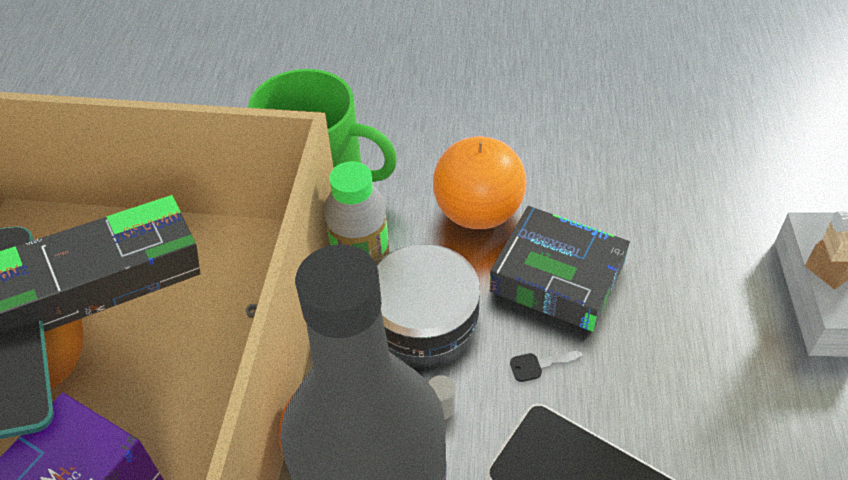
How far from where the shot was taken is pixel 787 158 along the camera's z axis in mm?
758

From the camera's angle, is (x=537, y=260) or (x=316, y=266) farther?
(x=537, y=260)

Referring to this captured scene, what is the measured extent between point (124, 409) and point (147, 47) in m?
0.42

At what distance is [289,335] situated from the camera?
22.84 inches

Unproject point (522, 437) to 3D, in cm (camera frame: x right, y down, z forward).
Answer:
(6.7, 13.4, 58.7)

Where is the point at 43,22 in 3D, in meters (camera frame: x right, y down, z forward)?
(-0.400, -0.229, 0.912)

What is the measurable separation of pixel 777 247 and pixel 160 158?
1.624 ft

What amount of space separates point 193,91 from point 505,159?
33.7 cm

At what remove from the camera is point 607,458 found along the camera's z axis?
1.890 ft

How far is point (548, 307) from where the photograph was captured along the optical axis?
2.142 ft

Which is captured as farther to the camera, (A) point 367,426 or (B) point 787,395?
(B) point 787,395

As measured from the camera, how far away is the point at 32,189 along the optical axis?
0.73 m

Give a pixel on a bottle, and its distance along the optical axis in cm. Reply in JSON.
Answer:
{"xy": [356, 211], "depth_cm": 62.1}

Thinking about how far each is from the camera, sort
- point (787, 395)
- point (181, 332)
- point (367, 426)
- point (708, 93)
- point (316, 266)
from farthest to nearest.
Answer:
point (708, 93) → point (181, 332) → point (787, 395) → point (367, 426) → point (316, 266)

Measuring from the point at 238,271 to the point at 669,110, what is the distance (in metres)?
0.42

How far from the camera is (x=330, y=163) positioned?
2.185 ft

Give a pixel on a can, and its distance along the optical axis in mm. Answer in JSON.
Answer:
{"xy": [427, 299], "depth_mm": 629}

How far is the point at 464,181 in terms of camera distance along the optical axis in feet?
2.19

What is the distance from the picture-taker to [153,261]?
1.866 ft
